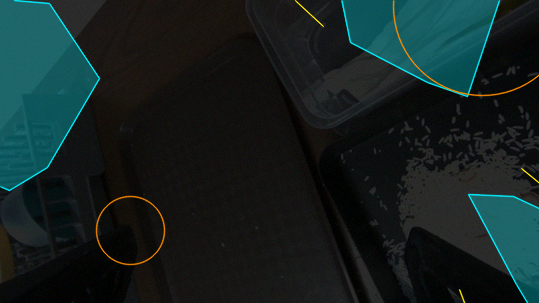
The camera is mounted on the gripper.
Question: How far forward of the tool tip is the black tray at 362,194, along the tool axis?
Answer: Roughly 0.161 metres.

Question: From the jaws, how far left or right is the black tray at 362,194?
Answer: It's 0.095 metres to the right.

